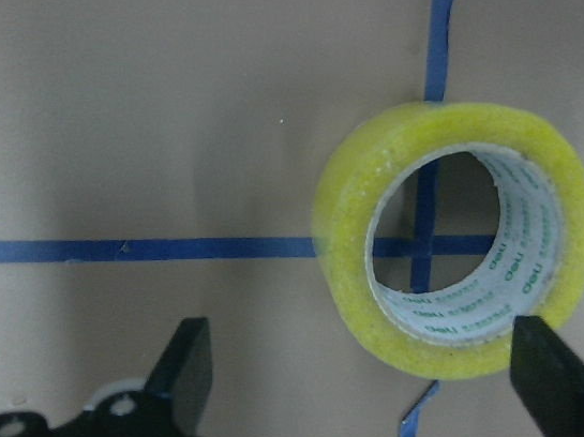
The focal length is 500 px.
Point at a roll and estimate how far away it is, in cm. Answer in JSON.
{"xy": [449, 333], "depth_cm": 20.7}
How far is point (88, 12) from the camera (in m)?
0.201
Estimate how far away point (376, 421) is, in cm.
26.0
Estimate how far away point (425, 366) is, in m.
0.200
